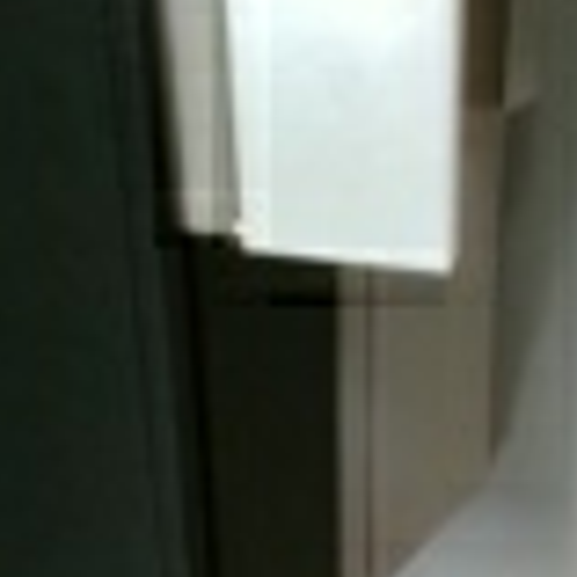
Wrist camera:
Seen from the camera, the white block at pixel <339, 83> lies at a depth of 142 mm.
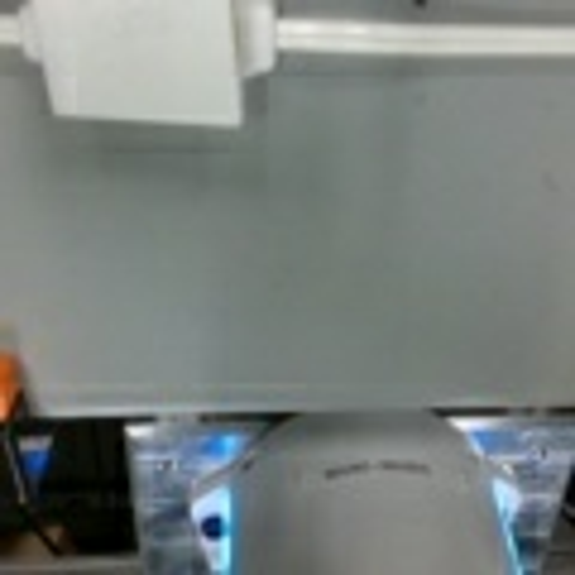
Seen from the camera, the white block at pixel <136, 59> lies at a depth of 159 mm.
